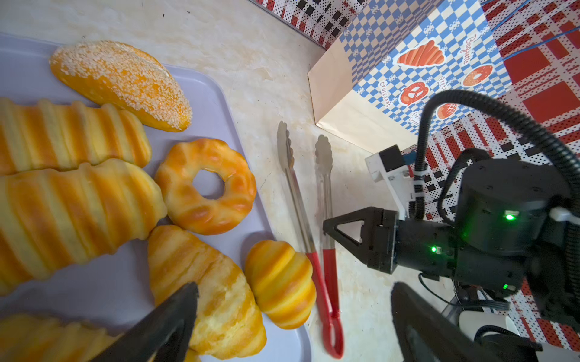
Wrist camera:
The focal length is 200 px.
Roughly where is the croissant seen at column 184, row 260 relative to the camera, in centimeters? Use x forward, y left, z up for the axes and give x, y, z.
(16.8, 9.1, -6.4)
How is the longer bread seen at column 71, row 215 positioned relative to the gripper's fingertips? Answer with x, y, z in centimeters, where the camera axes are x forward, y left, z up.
(3.2, 13.7, 2.9)
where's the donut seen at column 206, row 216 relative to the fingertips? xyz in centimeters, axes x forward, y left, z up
(10.7, 8.6, 1.5)
